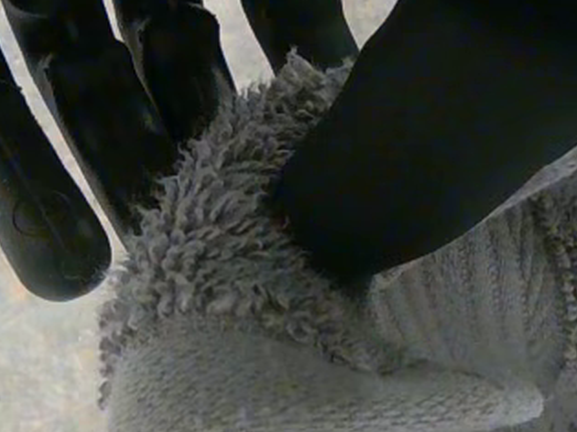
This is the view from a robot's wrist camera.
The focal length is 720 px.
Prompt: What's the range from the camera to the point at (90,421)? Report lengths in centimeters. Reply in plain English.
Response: 58.5 cm or so.

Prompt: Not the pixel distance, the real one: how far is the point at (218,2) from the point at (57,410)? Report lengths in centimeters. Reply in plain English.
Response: My estimate is 36.0 cm.

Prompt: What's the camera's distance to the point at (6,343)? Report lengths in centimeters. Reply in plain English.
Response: Around 56.3 cm.

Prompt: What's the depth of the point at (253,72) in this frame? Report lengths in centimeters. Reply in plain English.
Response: Estimated at 60.9 cm.

